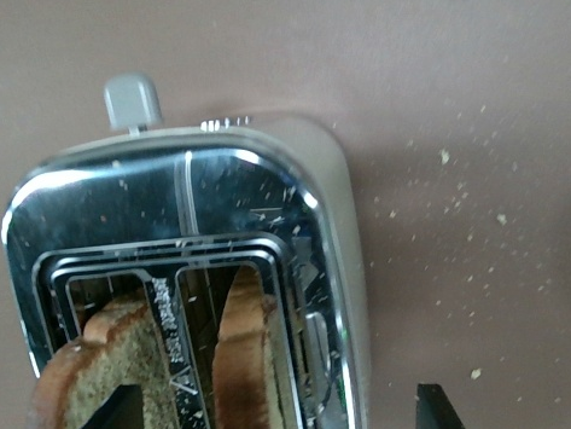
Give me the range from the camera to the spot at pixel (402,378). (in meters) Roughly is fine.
Approximately 0.39 m.
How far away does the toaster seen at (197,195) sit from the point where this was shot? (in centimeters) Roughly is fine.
That's 19 cm.
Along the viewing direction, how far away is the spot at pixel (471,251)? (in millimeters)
Roughly 360 mm from the viewpoint.
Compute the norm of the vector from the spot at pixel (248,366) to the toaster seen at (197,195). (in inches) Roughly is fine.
About 3 in.
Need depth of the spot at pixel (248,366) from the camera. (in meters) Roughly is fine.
Depth: 0.18 m.
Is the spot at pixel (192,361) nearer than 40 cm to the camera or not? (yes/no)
yes
